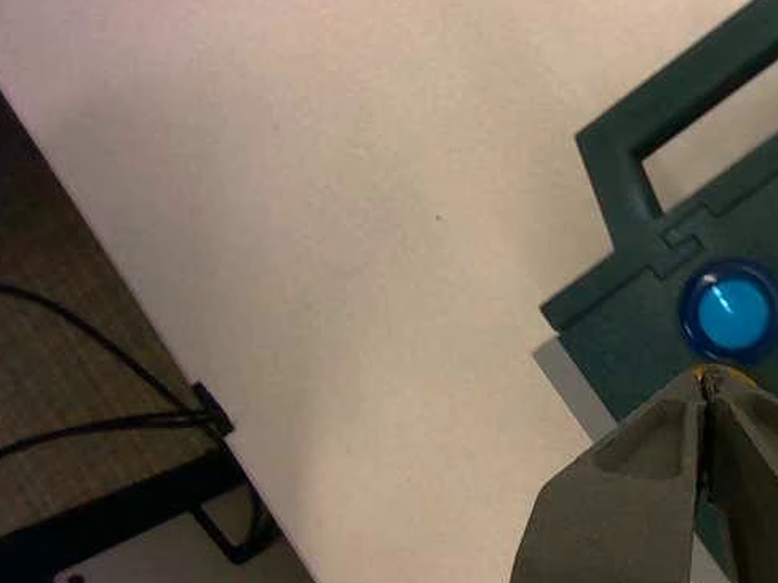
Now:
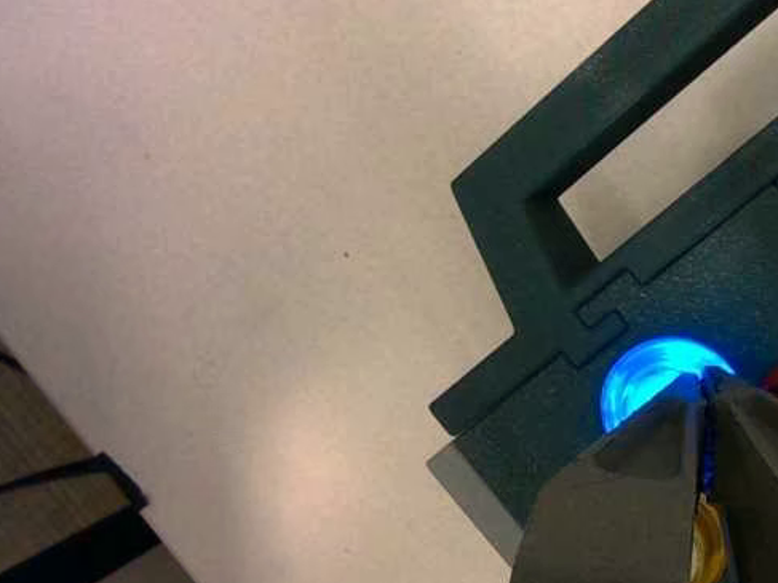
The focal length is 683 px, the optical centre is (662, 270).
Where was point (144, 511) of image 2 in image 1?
[229, 437]
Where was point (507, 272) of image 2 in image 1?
[611, 203]
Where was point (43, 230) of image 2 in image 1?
[177, 186]
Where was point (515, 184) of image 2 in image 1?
[623, 137]
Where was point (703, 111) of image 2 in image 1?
[746, 117]
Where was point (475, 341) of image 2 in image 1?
[541, 297]
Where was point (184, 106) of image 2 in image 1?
[314, 89]
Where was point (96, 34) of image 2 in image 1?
[248, 27]
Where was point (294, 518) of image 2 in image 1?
[365, 448]
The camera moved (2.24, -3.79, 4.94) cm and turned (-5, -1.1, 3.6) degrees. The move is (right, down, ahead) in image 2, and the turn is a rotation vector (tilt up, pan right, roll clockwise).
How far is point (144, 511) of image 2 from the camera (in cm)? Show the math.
Same point in image 1: (229, 437)
Lens distortion: small
With the camera's turn undone = (229, 437) rotated by (5, 1.1, -3.6) degrees = (264, 399)
Shift in x = 264 - 144 = 120 px
Pixels from centre = 264 - 662 = -398 px
Depth = (focal length * move right - pixels from centre * move ahead) / shift = (683 * 2.24 - (-398) * 4.94) / 120 = (1529.92 - (-1966.12)) / 120 = 3496.04 / 120 = 29.1 cm
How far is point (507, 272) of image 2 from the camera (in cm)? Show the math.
Same point in image 1: (611, 203)
Lens distortion: small
With the camera's turn undone = (611, 203) rotated by (5, 1.1, -3.6) degrees = (618, 145)
Shift in y = 145 - 272 = -127 px
Pixels from centre = 145 - 270 = -125 px
Depth = (focal length * move down - pixels from centre * move ahead) / shift = (683 * (-3.79) - (-125) * 4.94) / (-127) = (-2588.57 - (-617.5)) / (-127) = -1971.07 / (-127) = 15.5 cm
